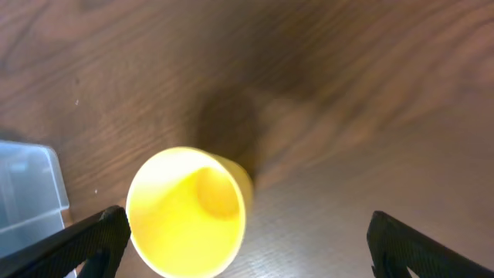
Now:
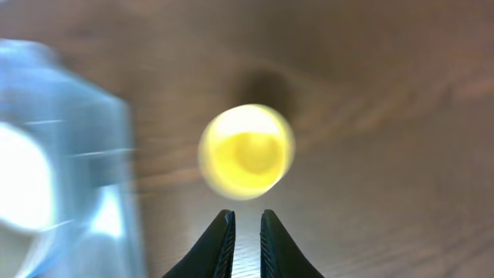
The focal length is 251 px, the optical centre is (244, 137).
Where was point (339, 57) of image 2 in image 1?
[307, 50]
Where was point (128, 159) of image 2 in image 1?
[67, 219]
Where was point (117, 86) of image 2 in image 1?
[46, 129]
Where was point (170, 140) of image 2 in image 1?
[113, 189]
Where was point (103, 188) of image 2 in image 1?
hidden
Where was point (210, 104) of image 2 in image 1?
[154, 137]
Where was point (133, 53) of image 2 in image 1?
[58, 87]
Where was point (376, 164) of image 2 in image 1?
[380, 188]
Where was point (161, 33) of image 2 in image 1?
[87, 57]
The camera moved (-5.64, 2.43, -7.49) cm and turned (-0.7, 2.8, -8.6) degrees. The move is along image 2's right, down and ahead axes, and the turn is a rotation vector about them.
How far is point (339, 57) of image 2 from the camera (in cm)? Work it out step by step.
Same point in image 1: (307, 50)
Lens distortion: small
With the camera's turn undone = (307, 50) rotated by (0.7, -2.8, 8.6) degrees = (307, 57)
Disparity in x = 307 - 339 = -32 px
Pixels from centre = 307 - 244 = 63 px
Depth = (focal length · move right - pixels from centre · move ahead) / disparity = (251 · (-5.64) - 63 · (-7.49)) / (-32) = (-1415.64 - (-471.87)) / (-32) = -943.77 / (-32) = 29.5 cm
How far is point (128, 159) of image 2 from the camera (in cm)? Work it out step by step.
Same point in image 1: (67, 219)
Lens distortion: small
With the camera's turn undone = (67, 219) rotated by (0.7, -2.8, 8.6) degrees = (38, 189)
Disparity in x = 38 - 128 = -90 px
Pixels from centre = 38 - 244 = -206 px
Depth = (focal length · move right - pixels from centre · move ahead) / disparity = (251 · (-5.64) - (-206) · (-7.49)) / (-90) = (-1415.64 - 1542.94) / (-90) = -2958.58 / (-90) = 32.9 cm
